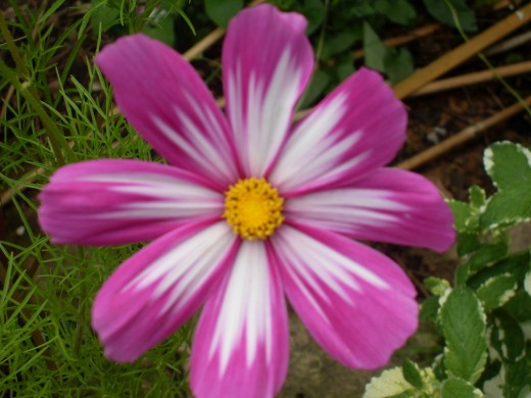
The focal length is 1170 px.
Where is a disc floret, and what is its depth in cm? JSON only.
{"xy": [253, 208], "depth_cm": 21.8}
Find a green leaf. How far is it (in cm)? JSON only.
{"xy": [464, 335], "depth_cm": 31.3}
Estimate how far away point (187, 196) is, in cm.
21.8
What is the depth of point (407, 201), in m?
0.218
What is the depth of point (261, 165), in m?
0.224
